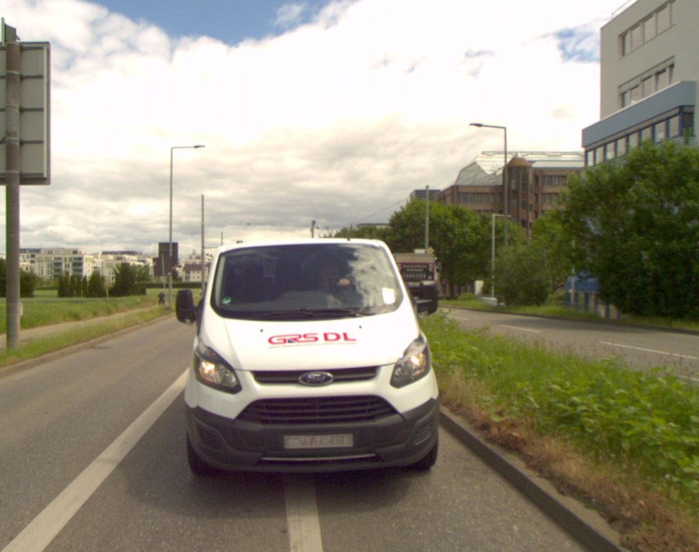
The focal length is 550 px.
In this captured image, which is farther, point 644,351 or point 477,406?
point 644,351

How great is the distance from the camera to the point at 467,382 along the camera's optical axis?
7131 mm

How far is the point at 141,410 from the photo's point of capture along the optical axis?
712 cm

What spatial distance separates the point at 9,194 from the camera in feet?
39.4

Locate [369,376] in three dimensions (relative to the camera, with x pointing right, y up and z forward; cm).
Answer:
(10, -68, 373)

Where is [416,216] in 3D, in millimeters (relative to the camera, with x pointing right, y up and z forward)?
(8557, 8151, 79295)

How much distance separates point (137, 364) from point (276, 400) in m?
8.66

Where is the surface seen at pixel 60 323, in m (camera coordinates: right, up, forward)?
(-17.01, -2.80, 30.12)

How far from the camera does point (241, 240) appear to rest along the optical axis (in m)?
58.2

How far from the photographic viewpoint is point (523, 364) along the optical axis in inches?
300

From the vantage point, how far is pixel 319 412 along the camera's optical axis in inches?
139

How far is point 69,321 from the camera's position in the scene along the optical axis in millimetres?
31622

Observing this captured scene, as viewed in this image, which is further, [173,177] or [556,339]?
[173,177]

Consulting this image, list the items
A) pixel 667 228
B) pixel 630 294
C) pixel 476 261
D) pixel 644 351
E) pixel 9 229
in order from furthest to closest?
1. pixel 476 261
2. pixel 630 294
3. pixel 667 228
4. pixel 644 351
5. pixel 9 229

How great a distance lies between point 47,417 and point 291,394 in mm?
4834

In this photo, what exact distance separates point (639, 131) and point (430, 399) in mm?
41148

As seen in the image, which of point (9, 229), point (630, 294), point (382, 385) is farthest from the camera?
point (630, 294)

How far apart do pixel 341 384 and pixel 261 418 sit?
0.57 meters

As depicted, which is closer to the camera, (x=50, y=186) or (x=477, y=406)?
(x=477, y=406)

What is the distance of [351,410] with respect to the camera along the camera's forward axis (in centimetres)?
361

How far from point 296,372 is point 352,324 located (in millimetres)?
786

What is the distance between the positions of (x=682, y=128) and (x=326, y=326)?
37.9 m

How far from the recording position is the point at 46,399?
7.81 metres
